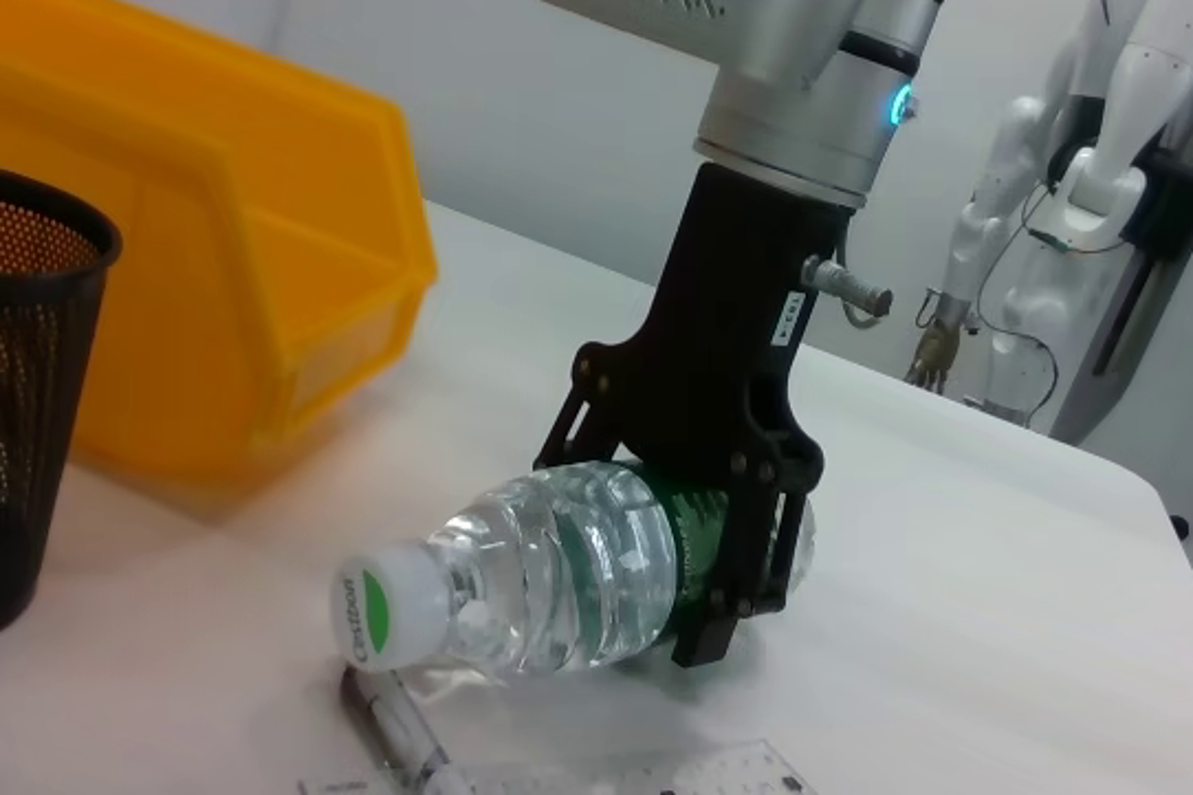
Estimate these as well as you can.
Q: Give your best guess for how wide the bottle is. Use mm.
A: About 52mm.
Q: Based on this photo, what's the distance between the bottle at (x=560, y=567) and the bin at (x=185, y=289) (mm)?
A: About 149mm.
